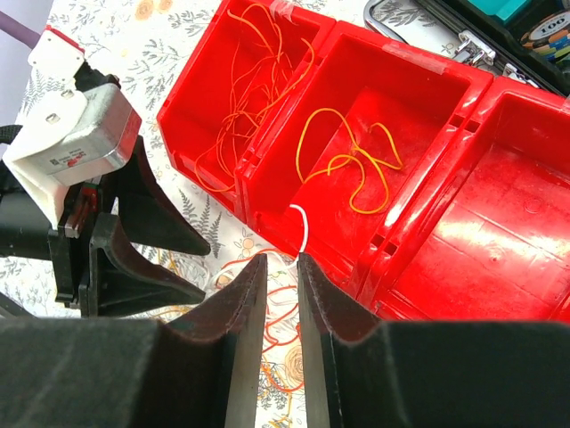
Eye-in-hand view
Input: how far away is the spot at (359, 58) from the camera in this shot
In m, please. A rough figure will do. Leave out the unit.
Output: 0.27
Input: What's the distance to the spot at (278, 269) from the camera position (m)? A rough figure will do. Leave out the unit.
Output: 0.34
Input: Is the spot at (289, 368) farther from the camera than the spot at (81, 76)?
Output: Yes.
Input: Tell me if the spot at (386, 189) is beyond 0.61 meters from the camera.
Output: No.
